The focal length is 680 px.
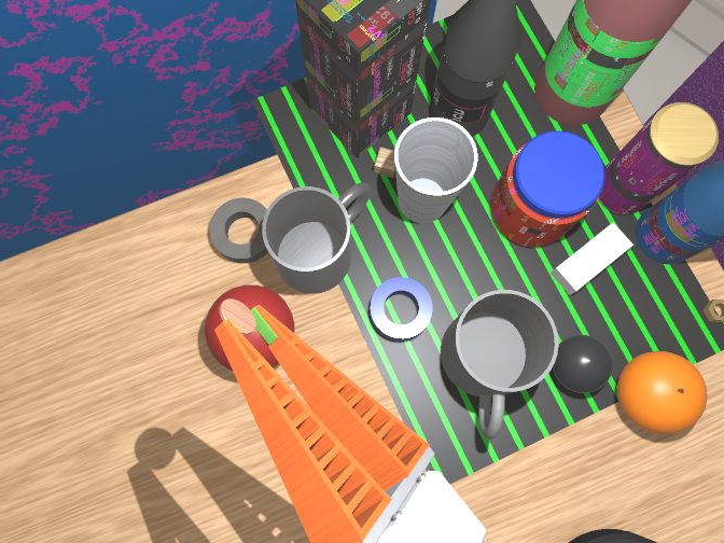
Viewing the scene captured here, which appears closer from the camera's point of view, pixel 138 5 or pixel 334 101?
pixel 334 101

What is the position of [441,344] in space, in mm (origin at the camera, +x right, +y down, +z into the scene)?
(73, 67, 629)

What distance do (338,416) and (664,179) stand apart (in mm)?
383

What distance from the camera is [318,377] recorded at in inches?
12.72

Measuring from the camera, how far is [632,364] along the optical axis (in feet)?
1.925

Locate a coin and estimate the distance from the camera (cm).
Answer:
[238, 315], 32.0 cm

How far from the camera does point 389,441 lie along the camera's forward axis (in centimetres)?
34.4

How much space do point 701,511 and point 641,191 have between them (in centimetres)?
28.5

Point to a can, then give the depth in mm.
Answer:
(658, 156), 539 mm

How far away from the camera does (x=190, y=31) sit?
3.084 ft

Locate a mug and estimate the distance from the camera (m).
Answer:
(312, 235), 0.647 m

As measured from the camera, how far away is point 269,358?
0.570 meters

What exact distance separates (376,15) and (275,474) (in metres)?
0.392

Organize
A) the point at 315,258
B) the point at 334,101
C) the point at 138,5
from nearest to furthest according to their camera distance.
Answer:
the point at 334,101, the point at 315,258, the point at 138,5

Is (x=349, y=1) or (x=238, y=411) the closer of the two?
(x=349, y=1)

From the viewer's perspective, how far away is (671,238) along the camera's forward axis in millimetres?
596

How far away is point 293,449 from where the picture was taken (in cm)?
28.4

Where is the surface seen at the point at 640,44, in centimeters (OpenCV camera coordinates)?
(21.9, -17.8, 53.8)

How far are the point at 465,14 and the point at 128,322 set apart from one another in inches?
15.80

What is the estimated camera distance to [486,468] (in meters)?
0.606
